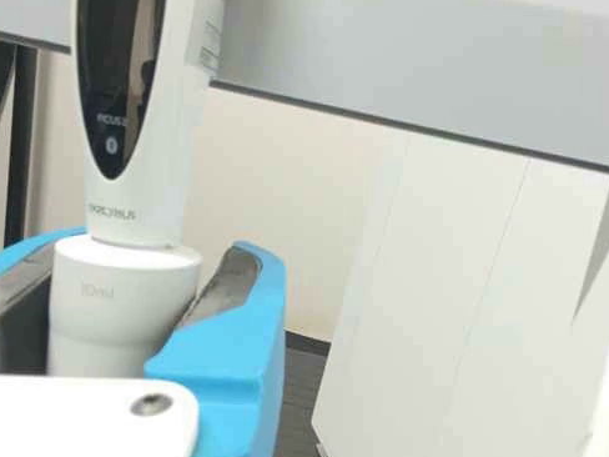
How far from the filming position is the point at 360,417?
0.411m

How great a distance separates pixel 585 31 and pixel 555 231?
0.138 m

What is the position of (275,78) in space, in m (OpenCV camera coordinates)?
(-0.008, -0.044, 0.156)

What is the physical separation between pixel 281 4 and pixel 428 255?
0.770ft

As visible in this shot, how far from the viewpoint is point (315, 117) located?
94.3 centimetres

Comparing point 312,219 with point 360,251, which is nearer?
point 360,251

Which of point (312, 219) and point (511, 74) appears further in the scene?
point (312, 219)

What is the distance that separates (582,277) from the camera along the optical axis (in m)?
0.242

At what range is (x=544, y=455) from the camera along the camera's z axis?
6.40 inches

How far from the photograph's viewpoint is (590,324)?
15.2 centimetres

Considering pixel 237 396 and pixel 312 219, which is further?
pixel 312 219

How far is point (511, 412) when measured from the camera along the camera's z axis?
0.272m

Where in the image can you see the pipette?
(134, 200)

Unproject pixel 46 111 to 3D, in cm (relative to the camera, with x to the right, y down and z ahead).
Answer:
(-46.5, -21.2, 100.6)

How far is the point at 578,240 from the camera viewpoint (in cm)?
24.5

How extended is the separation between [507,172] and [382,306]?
15.0 centimetres

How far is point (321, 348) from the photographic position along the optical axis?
1036 mm

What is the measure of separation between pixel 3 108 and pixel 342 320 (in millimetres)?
885
